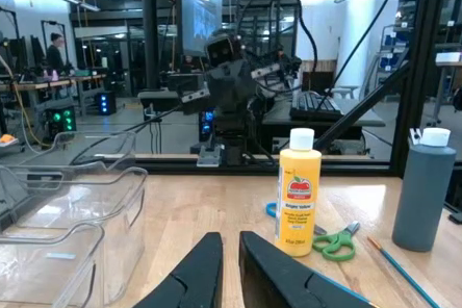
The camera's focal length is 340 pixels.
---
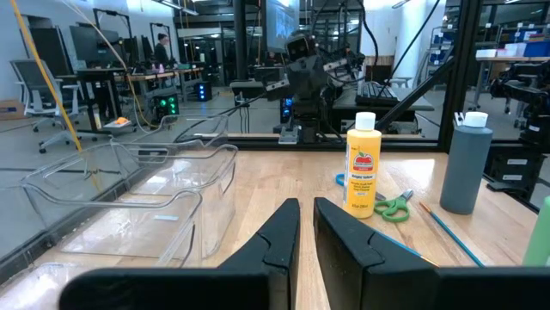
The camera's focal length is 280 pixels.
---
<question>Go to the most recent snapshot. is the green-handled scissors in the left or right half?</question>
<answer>Right.</answer>
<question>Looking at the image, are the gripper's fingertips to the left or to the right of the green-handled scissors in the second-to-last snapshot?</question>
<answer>Left.</answer>
